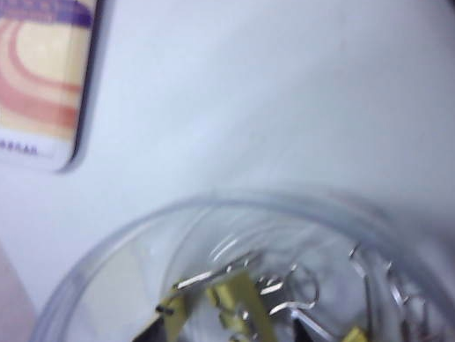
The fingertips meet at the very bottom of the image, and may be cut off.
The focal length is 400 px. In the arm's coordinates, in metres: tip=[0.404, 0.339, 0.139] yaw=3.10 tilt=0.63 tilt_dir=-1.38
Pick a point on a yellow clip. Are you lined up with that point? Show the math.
Yellow clip: pixel (234, 296)
Spot straight below the gripper: (265, 284)
Error right in the image ≈ -0.008 m
Error up in the image ≈ -0.002 m
Image right, in the arm's axes = (cos(yaw), sin(yaw)) = (cos(3.10), sin(3.10)) = (-0.999, 0.042)
Image up, in the arm's axes = (-sin(yaw), cos(yaw)) = (-0.042, -0.999)
Move = error right · image right + error up · image up = -0.008 · (-0.999, 0.042) + (-0.002) · (-0.042, -0.999) = (0.008, 0.002) m
New position = tip + move = (0.404, 0.339) + (0.008, 0.002) = (0.412, 0.341) m
Length of the move = √(0.008² + 0.002²) = 0.008 m
Lined up (within 0.02 m)? 0.008 < 0.02, so yes
